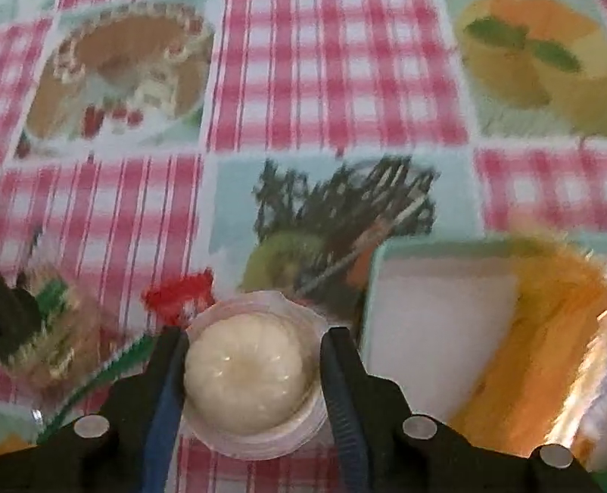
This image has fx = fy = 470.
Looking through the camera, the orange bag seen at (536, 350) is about 0.13 meters away.
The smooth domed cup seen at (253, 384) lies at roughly 0.09 meters from the camera.
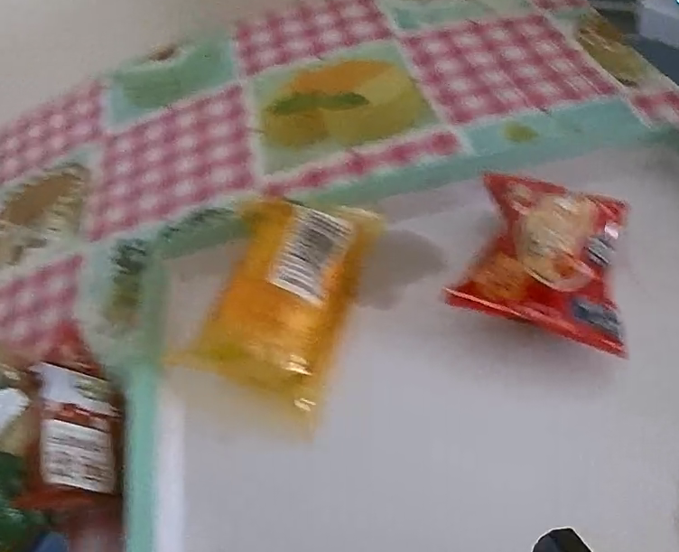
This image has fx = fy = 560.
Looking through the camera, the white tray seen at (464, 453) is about 0.20 meters away.
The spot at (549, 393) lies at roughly 0.21 meters from the camera.
